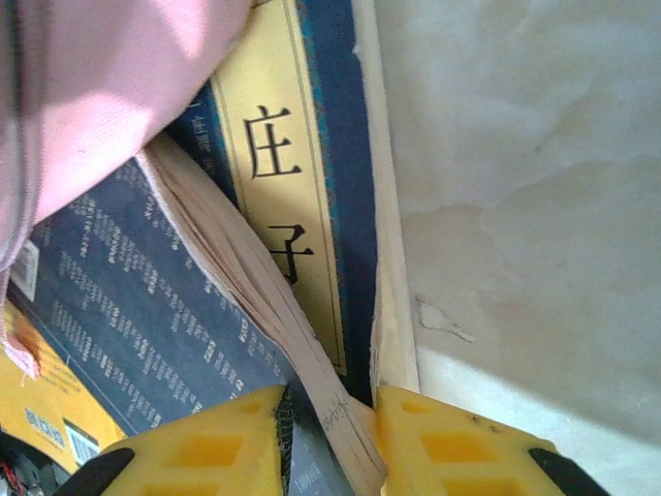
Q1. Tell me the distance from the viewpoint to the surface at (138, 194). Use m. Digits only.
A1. 0.118

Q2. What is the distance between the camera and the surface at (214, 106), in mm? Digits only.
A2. 102

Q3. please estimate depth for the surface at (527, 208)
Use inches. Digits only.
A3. 3.3

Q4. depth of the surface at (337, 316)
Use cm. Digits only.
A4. 10.4

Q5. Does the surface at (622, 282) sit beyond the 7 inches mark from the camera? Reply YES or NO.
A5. NO.

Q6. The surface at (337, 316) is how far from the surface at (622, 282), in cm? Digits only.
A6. 6.2

